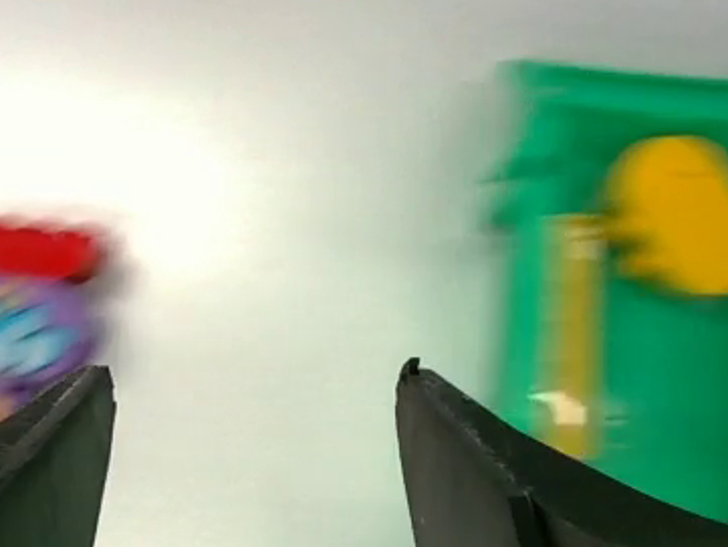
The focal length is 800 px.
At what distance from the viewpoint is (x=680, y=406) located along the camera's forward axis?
1.098 ft

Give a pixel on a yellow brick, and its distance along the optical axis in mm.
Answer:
(688,212), 310 mm

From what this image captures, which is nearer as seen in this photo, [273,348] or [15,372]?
[15,372]

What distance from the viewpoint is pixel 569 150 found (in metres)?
0.336

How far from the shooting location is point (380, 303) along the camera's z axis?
33.4 centimetres

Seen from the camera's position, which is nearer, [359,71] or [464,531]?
[464,531]

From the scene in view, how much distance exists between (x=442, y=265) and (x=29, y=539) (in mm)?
256

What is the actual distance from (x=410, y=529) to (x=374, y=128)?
0.545ft

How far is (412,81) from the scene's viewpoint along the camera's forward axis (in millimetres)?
346

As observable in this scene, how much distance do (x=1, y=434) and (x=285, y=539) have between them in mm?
235

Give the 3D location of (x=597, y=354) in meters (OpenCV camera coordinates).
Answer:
(0.092, 0.032, 0.333)

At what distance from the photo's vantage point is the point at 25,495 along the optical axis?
93 mm

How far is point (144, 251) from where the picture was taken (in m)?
0.329

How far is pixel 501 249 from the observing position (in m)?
0.340

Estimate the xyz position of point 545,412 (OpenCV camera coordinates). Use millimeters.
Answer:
(57, 44, 263)

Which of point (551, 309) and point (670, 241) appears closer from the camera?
point (551, 309)

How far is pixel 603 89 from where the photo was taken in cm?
30.9

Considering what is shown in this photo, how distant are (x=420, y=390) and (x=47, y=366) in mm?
205
